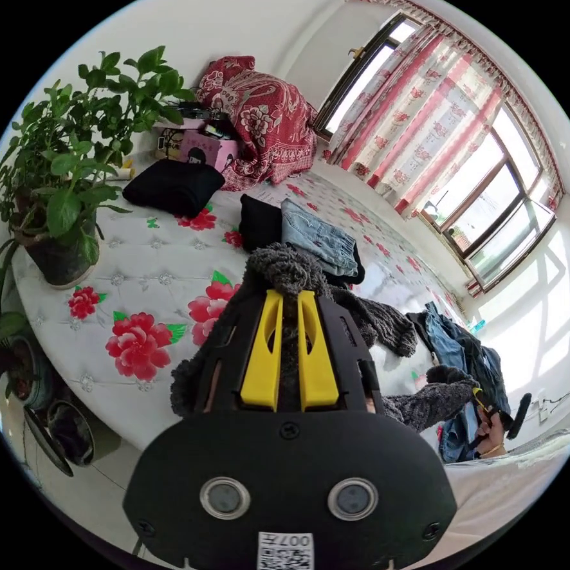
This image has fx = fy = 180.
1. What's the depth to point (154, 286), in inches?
12.7 in.
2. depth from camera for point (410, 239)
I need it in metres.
1.630 m.
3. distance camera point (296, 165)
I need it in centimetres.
123.9 cm.
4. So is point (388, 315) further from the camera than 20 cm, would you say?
Yes.
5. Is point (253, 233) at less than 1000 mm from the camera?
Yes.
